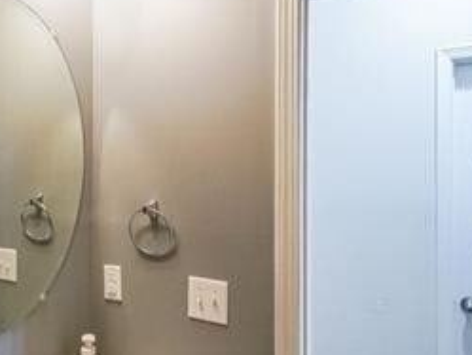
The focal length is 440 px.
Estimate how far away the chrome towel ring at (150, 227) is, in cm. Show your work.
Edge pixels: (136, 209), (167, 259)
Physical span ≈ 17.6 cm
Span in the image = √((167 − 136)² + (259 − 209)²) = 59 px
Distance from the camera = focal length × physical span / span in the image = 440 × 17.6 / 59 = 131.3 cm
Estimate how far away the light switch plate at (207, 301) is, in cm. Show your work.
Edge pixels: (207, 277), (207, 323)
Physical span ≈ 12.6 cm
Span in the image = 323 − 277 = 46 px
Distance from the camera = focal length × physical span / span in the image = 440 × 12.6 / 46 = 120.5 cm
